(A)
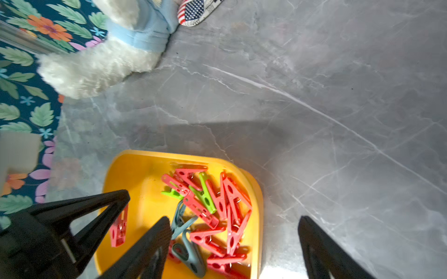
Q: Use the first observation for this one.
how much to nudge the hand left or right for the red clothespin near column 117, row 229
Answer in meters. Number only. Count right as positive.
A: -0.138
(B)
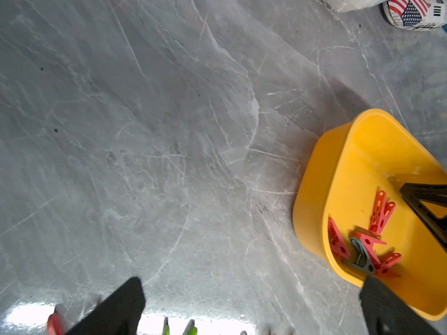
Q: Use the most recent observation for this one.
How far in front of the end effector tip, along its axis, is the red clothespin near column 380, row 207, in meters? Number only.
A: 0.187
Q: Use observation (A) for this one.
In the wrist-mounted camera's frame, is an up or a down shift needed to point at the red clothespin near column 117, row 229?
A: down
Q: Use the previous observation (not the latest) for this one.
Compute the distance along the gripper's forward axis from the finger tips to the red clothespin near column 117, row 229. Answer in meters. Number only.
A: 0.059
